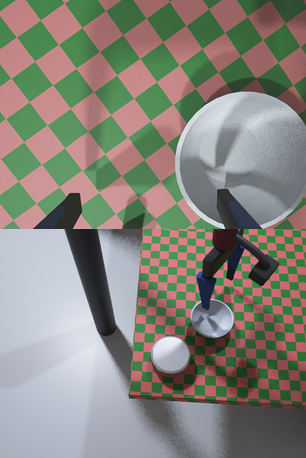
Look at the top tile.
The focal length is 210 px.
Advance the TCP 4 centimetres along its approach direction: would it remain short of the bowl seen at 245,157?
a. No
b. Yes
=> a.
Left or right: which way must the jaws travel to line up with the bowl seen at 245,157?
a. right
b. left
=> a.
